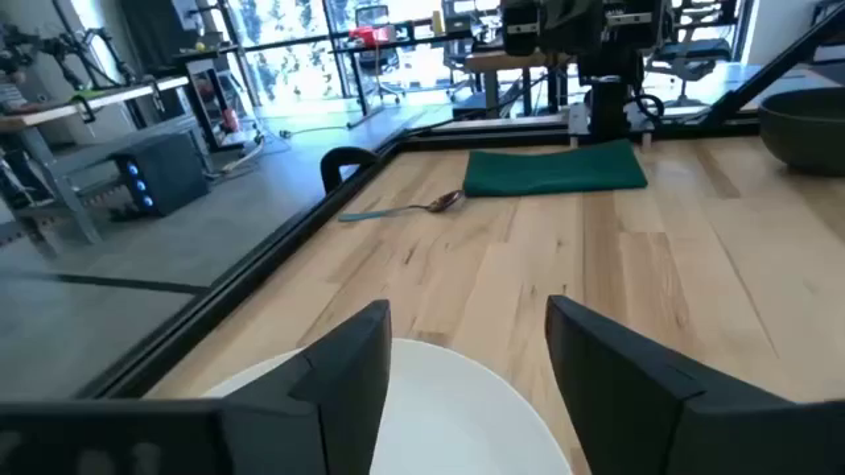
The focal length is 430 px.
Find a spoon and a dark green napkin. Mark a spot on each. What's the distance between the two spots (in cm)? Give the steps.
Spoon: pixel (450, 198), depth: about 55.0 cm
Dark green napkin: pixel (600, 166), depth: about 57.5 cm
Difference across the image: about 20.8 cm
Depth difference = 57.5 - 55.0 = 2.5 cm
Total distance = sqrt(difference across the image^2 + depth difference^2) = sqrt(20.8^2 + 2.5^2) = 20.9 cm
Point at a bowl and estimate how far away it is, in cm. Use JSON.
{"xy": [784, 119], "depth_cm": 46.7}
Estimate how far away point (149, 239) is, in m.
2.880
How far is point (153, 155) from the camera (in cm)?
312.5
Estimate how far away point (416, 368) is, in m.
0.298
